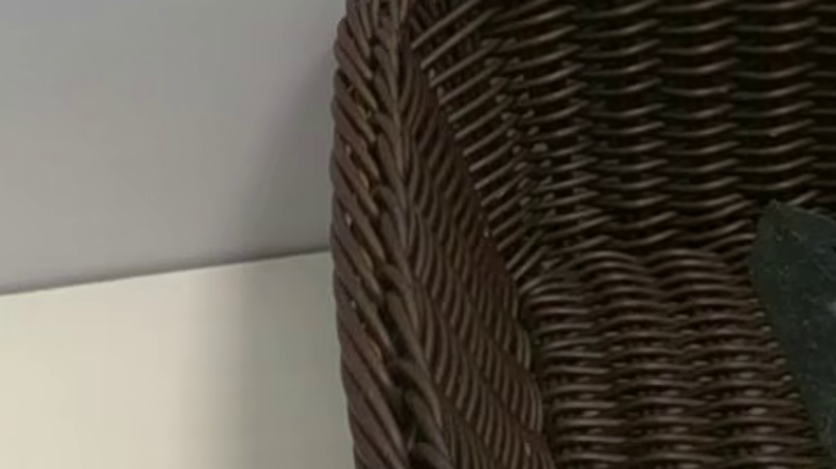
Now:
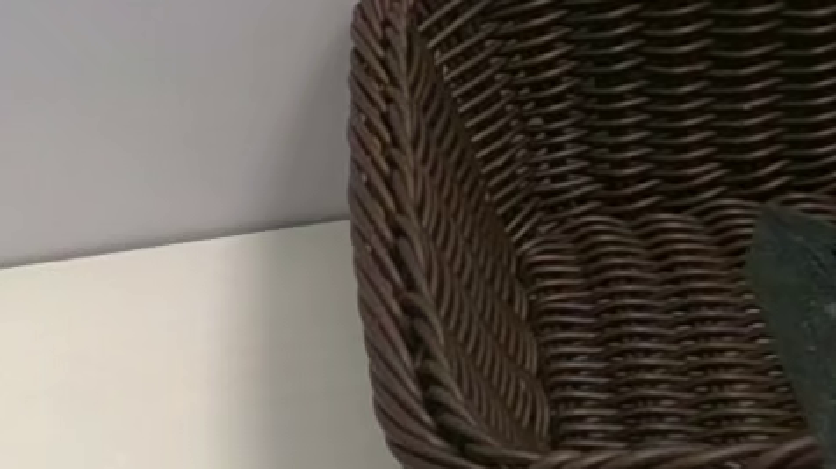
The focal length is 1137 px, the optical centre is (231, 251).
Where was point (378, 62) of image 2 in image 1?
[365, 85]
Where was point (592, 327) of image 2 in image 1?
[603, 379]
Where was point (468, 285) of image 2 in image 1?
[466, 339]
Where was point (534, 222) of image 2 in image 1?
[538, 258]
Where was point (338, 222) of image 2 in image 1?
[321, 258]
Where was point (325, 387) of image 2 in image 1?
[307, 440]
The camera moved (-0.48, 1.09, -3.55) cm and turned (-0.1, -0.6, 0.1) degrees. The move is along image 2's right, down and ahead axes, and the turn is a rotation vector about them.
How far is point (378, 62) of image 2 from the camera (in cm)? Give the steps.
In image 1: (365, 85)
Lens distortion: small
Corrected for the turn = (365, 85) rotated by (0.1, 0.6, -0.1) degrees = (377, 83)
Parallax in y = 83 - 62 = 21 px
Pixels from centre = 83 - 251 = -168 px
Depth = (focal length · move down - pixels from centre · move ahead) / parallax = (1137 · 1.09 - (-168) · (-3.55)) / 21 = (1239.33 - 596.4) / 21 = 642.93 / 21 = 30.6 cm
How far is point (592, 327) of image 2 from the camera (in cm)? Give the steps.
In image 1: (603, 379)
Lens distortion: small
Corrected for the turn = (603, 379) rotated by (0.1, 0.6, -0.1) degrees = (616, 377)
Parallax in y = 377 - 327 = 50 px
Pixels from centre = 377 - 251 = 126 px
Depth = (focal length · move down - pixels from centre · move ahead) / parallax = (1137 · 1.09 - 126 · (-3.55)) / 50 = (1239.33 - (-447.3)) / 50 = 1686.63 / 50 = 33.7 cm
